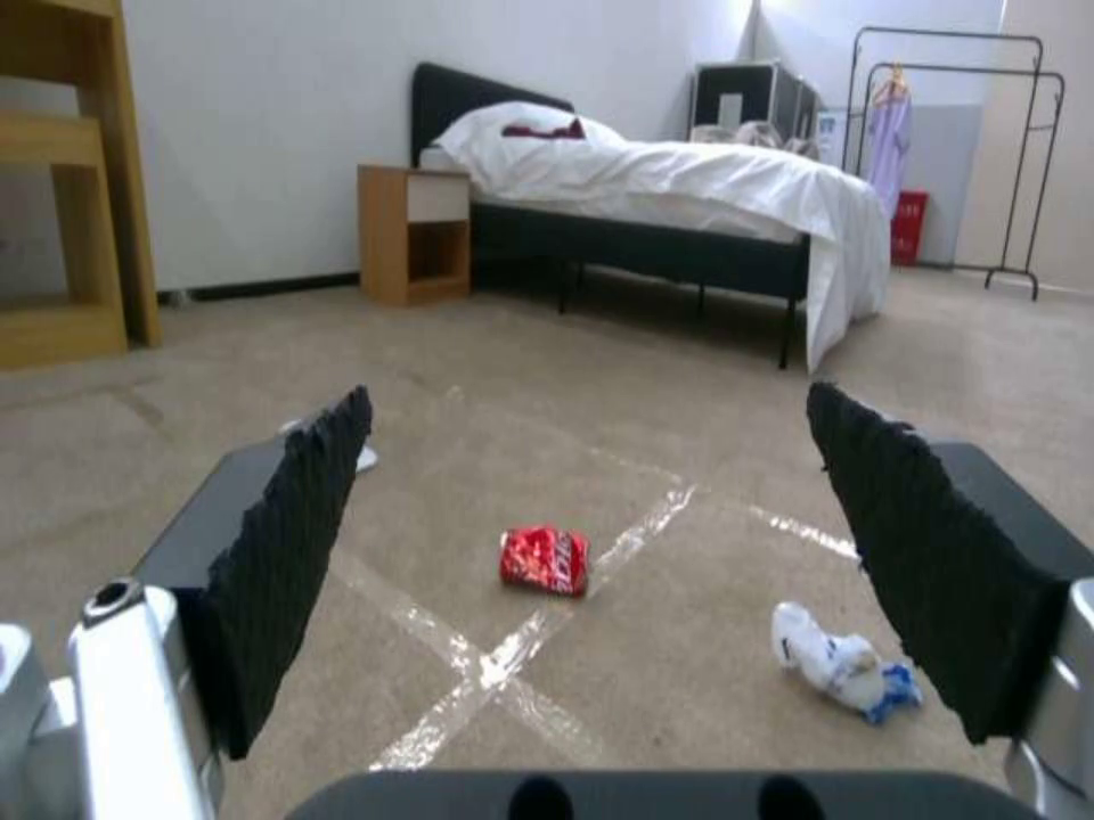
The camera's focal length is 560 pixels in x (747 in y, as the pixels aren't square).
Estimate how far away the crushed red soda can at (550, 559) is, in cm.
81.7
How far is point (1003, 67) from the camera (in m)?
4.590
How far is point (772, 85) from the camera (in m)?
4.964
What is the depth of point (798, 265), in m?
1.882
